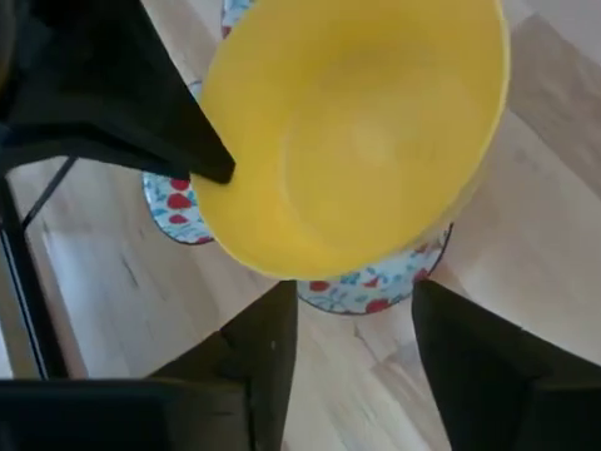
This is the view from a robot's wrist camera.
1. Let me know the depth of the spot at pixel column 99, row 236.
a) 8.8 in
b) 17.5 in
b) 17.5 in
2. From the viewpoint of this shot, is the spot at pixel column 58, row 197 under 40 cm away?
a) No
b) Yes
a) No
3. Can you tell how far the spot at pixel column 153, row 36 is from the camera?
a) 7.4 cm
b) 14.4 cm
b) 14.4 cm
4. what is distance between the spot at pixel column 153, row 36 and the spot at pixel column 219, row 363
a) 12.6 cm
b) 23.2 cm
a) 12.6 cm
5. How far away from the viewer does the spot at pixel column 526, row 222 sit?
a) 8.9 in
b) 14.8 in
a) 8.9 in
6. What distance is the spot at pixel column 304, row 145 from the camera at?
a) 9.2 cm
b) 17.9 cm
b) 17.9 cm
